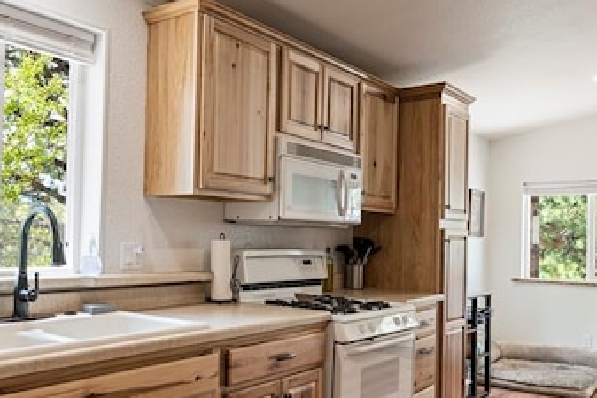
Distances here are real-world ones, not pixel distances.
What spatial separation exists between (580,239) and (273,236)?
3.86 meters

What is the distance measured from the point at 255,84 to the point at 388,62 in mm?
1413

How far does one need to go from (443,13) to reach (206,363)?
227 centimetres

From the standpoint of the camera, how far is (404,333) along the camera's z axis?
306 cm

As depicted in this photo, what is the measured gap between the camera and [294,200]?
303cm

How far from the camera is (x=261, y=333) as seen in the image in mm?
2250

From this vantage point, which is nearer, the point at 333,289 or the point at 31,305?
the point at 31,305

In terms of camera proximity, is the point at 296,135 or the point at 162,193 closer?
the point at 162,193

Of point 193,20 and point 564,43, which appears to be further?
point 564,43

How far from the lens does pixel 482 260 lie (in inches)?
250

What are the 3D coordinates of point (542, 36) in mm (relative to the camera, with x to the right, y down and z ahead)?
(1457, -974, 3772)

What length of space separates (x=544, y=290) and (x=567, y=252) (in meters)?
0.44

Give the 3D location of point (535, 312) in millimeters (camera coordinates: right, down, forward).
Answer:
(2341, 1138, 6098)

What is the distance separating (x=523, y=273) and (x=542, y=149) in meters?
1.26

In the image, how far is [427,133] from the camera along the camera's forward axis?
394cm

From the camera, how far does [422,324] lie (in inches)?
139

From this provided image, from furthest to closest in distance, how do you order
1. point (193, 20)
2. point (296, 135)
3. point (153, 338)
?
1. point (296, 135)
2. point (193, 20)
3. point (153, 338)

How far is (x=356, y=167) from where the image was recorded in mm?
3509

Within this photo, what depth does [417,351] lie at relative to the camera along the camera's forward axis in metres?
3.48

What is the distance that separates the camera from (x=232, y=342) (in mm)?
2122

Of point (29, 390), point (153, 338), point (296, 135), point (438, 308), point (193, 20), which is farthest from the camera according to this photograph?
point (438, 308)

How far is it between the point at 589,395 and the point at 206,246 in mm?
3718

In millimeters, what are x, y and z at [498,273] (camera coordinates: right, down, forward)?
(2057, 782, 6349)
